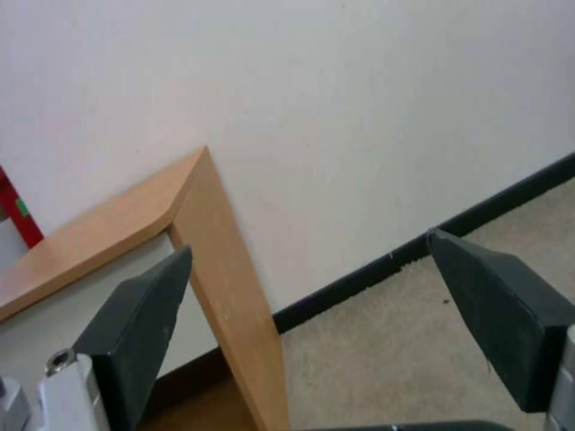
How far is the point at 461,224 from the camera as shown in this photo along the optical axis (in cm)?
86.8

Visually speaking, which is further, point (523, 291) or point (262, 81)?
point (262, 81)

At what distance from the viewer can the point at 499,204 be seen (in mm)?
867

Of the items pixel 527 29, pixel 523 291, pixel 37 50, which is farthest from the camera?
pixel 527 29

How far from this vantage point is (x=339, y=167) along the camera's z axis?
764mm

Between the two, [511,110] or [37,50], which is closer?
[37,50]

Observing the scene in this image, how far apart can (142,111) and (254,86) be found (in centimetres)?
25.7

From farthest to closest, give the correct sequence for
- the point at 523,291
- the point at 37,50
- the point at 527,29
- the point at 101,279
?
the point at 527,29 > the point at 37,50 > the point at 101,279 > the point at 523,291

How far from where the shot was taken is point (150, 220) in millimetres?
373

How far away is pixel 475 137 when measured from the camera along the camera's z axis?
80.5 centimetres

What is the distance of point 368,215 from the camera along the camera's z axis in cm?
81.8

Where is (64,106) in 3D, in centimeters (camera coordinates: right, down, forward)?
(-48.2, -17.7, 63.0)

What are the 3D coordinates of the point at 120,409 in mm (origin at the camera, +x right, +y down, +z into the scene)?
(-45, 39, 78)

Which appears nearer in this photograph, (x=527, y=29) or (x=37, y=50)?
(x=37, y=50)

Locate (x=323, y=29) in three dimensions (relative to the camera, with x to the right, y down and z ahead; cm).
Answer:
(8.3, -32.2, 67.0)

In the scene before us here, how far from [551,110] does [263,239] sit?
85.8cm

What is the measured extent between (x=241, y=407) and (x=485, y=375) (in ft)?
1.62

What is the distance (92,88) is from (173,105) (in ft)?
0.55

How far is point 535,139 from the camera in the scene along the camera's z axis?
836 mm

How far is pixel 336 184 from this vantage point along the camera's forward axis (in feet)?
2.54

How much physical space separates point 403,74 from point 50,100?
2.658 ft

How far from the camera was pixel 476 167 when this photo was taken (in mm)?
831

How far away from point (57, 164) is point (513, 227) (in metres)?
1.17
